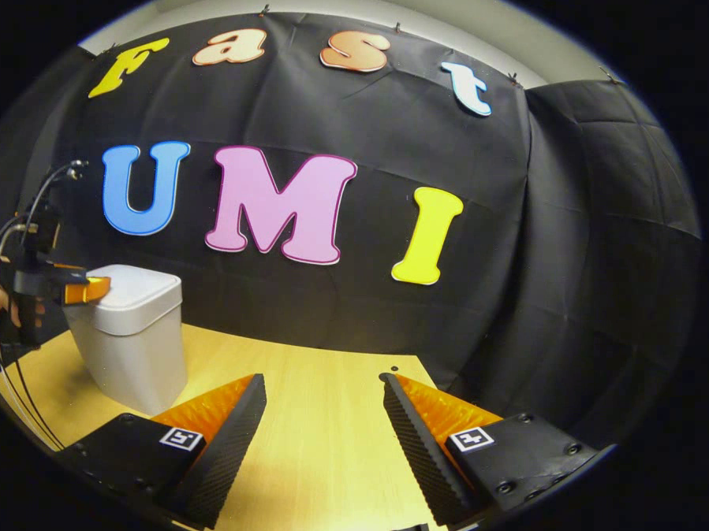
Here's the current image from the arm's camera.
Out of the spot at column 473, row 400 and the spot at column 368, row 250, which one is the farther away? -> the spot at column 473, row 400
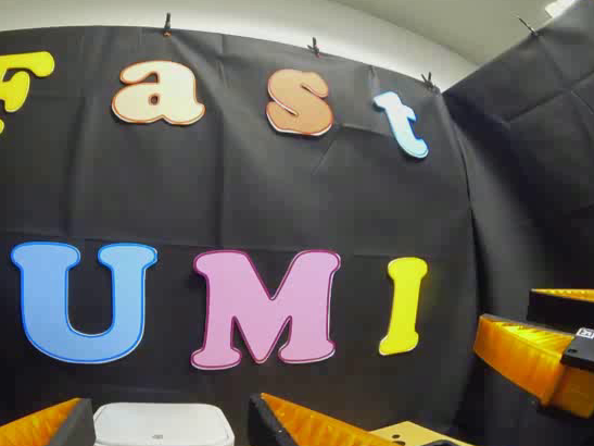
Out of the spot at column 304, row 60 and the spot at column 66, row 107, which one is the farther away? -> the spot at column 304, row 60
